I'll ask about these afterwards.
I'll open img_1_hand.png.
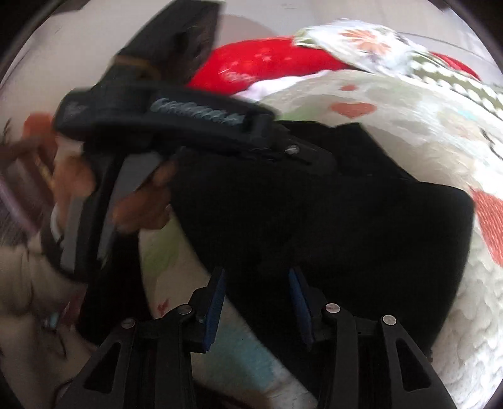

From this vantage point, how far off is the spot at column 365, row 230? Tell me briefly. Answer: 5 inches or so.
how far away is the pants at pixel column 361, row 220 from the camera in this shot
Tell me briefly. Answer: That's 5 inches.
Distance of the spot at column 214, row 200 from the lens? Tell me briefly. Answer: 8 inches, roughly.
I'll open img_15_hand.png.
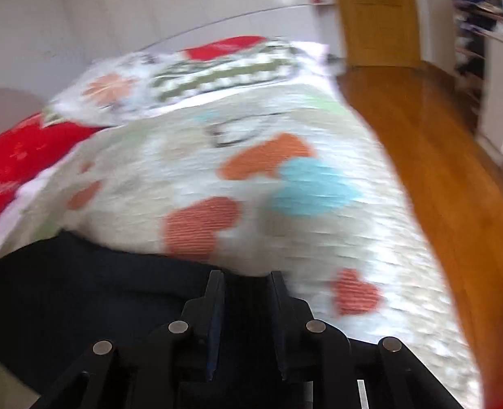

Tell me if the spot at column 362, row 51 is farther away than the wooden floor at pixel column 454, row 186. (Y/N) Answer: Y
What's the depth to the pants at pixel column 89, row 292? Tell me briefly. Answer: Looks like 8 inches.
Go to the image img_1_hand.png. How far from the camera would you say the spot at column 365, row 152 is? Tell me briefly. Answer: Roughly 6 inches.
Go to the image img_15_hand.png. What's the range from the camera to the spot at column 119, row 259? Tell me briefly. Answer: The spot at column 119, row 259 sits about 9 inches away.
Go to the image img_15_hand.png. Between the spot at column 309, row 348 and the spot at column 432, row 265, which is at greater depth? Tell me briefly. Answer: The spot at column 432, row 265 sits farther back.
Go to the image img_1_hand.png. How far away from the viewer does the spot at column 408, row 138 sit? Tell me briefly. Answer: Somewhere near 7 inches.
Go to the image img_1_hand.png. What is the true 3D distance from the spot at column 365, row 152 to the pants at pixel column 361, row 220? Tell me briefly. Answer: Around 3 inches.
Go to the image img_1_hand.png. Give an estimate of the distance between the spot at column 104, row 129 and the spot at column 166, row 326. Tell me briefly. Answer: It's about 4 inches.
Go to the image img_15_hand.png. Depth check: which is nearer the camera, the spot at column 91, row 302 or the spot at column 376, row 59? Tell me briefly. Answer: The spot at column 91, row 302 is closest.
